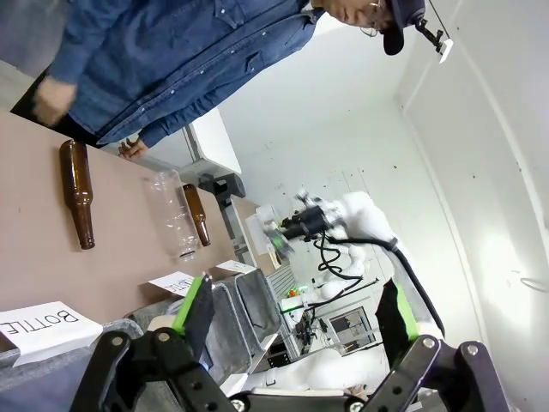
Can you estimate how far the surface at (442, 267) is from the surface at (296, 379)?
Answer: ~2955 millimeters
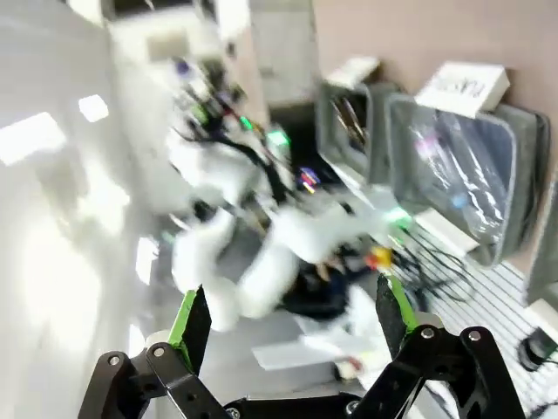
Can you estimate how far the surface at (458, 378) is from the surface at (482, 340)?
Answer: ~17 millimeters
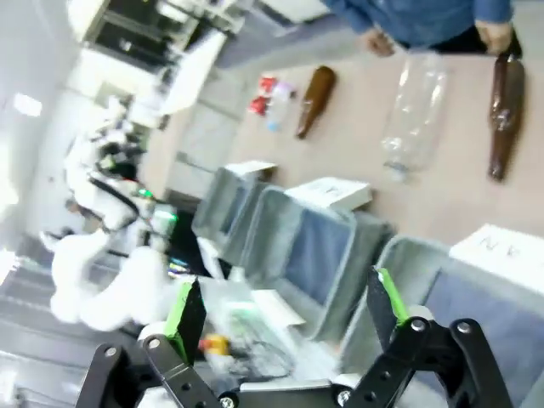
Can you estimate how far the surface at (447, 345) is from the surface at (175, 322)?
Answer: ~101 millimeters
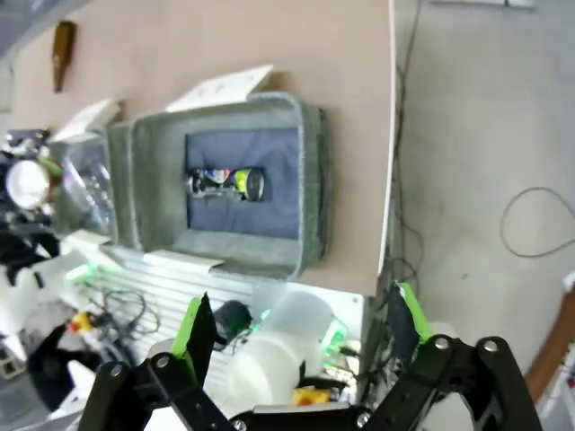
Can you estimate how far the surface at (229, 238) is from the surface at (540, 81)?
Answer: ~1185 millimeters
